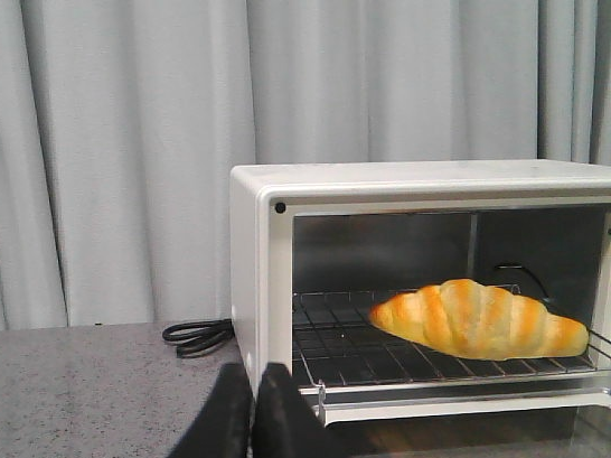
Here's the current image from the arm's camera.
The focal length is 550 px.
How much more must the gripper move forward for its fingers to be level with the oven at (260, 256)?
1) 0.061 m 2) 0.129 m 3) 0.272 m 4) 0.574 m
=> 3)
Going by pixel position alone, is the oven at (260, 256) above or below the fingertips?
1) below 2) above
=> 2)
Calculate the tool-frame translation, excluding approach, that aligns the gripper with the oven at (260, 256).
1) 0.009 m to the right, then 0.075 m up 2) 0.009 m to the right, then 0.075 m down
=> 2)
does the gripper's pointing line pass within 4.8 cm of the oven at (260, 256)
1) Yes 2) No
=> 2)
